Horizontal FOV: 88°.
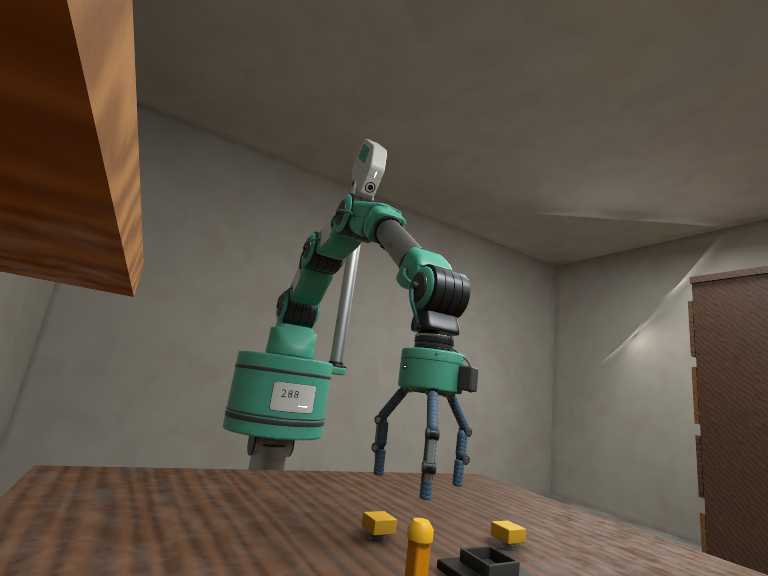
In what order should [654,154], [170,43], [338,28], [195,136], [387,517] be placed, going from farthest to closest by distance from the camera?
1. [195,136]
2. [654,154]
3. [170,43]
4. [338,28]
5. [387,517]

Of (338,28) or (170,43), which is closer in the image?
(338,28)

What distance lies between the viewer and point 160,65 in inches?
124.99

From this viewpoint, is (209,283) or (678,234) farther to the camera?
(678,234)

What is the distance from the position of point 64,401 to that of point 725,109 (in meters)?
5.377

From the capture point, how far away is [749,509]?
2581 mm

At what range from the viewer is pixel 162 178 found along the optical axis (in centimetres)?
369.2

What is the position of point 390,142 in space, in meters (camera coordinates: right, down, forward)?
(0.061, -1.368, 3.771)

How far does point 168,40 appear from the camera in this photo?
2.916 meters

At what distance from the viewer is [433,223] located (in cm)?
524.7

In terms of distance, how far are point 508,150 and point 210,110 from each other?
2.739m

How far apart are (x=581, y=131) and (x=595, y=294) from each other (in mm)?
3104

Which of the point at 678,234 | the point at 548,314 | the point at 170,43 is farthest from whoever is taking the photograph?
the point at 548,314

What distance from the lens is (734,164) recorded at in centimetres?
344.0

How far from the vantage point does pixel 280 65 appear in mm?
3011

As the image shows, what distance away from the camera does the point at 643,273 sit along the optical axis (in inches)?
204.30

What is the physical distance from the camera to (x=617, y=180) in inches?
153.31

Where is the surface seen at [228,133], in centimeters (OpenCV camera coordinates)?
(-154.1, -153.1, 397.4)

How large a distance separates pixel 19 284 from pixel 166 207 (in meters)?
1.458

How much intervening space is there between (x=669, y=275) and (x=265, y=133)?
4946 mm

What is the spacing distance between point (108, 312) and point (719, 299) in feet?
15.748

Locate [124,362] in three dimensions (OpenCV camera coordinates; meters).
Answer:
(-2.161, 0.620, 3.340)

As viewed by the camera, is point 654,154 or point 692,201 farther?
point 692,201
